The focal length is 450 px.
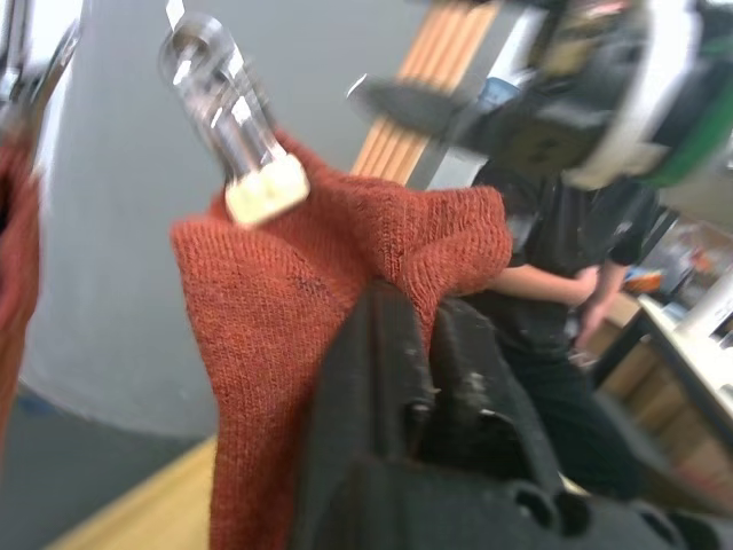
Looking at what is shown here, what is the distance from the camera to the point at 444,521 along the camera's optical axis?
50mm

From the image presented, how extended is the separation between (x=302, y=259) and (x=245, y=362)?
0.03 meters

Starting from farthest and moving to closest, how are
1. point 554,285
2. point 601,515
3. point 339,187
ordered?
point 554,285
point 339,187
point 601,515

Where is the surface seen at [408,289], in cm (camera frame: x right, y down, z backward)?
(0.8, 0.3, -9.0)

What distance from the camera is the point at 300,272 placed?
99mm

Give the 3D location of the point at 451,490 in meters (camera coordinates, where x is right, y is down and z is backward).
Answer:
(0.010, 0.025, -0.052)

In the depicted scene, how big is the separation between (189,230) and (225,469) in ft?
0.15

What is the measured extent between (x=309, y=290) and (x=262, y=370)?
2.2 centimetres

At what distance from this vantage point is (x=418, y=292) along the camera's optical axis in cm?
8.9

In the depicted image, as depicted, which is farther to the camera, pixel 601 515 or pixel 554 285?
pixel 554 285

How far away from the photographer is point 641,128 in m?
0.14

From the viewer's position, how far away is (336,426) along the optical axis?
0.201 feet

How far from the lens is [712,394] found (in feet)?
2.54

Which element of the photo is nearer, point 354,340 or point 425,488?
point 425,488

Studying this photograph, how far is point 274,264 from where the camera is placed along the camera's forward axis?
9.6 cm

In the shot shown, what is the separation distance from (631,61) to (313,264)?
0.376 feet

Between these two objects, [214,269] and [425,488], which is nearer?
[425,488]

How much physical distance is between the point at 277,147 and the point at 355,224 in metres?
0.04

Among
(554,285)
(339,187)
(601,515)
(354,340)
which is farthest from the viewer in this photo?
(554,285)

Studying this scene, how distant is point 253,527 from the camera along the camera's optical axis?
0.239 ft

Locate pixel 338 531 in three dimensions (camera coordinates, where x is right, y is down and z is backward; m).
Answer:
(-0.003, 0.030, -0.052)

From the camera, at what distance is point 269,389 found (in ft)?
0.26

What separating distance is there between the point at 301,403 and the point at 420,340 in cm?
2.5
